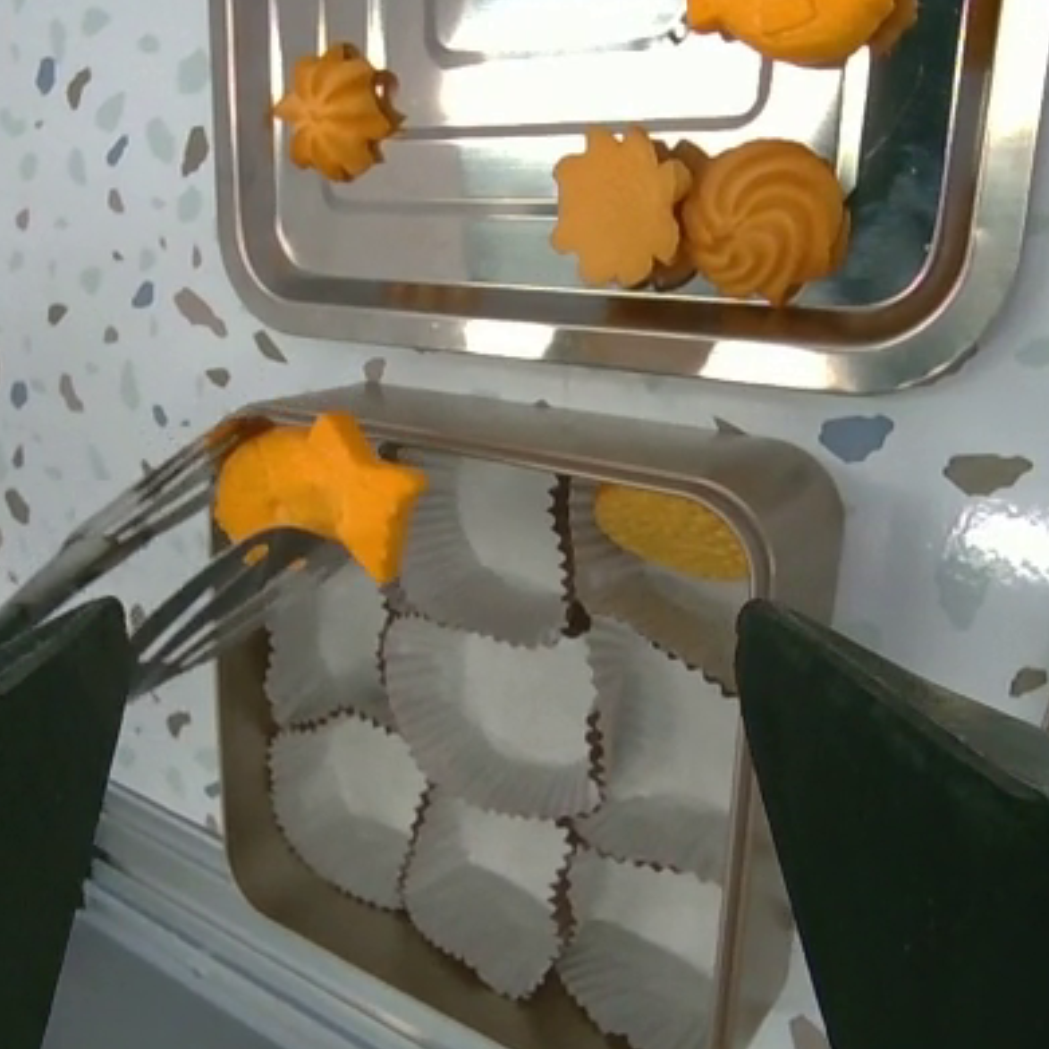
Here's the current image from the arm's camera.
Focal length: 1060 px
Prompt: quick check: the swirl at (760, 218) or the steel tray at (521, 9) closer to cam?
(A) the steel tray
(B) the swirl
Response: (B) the swirl

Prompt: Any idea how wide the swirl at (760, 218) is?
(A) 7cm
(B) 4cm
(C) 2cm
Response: (B) 4cm

